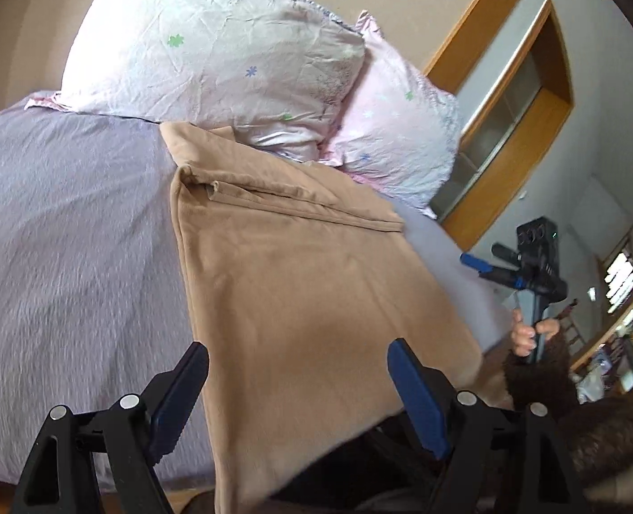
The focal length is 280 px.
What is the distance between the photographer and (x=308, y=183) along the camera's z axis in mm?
437

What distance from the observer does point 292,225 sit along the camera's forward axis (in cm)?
32.5

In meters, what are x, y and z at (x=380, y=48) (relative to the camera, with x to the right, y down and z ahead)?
(0.168, -0.521, 0.534)

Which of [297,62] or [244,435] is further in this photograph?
[297,62]

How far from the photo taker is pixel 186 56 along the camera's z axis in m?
0.300

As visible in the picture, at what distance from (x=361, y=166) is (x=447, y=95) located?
1.381 feet

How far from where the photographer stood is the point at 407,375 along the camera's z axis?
0.297 feet

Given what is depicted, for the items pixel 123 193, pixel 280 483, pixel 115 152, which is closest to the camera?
pixel 280 483

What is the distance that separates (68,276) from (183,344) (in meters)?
0.093

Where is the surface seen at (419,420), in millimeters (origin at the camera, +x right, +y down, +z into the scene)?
(35, 53, 75)

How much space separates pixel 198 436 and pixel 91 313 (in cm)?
9.7

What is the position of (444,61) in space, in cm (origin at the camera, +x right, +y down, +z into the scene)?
(41.8, -62.6, 64.9)

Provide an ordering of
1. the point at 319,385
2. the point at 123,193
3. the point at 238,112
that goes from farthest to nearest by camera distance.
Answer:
the point at 238,112
the point at 123,193
the point at 319,385

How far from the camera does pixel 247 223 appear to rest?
275 mm

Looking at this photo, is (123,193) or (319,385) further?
(123,193)

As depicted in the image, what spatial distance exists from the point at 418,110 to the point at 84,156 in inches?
27.45

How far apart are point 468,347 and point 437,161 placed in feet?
1.842

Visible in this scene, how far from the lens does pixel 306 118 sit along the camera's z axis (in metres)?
0.500

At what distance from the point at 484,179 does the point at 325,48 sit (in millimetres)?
1901

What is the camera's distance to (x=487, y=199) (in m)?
1.781

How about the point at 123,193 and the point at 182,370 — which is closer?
the point at 182,370

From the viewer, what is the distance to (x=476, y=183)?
1873 mm

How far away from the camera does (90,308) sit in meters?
0.124
